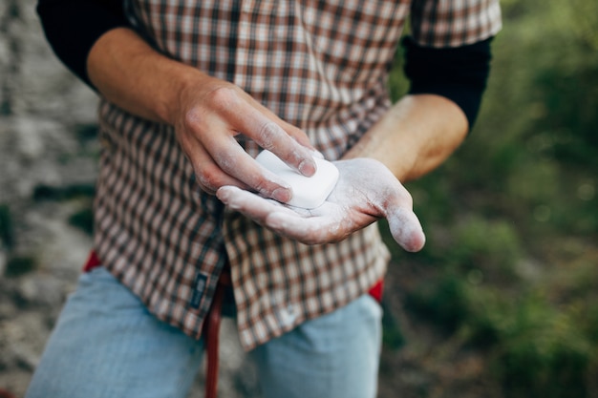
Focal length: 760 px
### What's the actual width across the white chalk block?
0.057 m

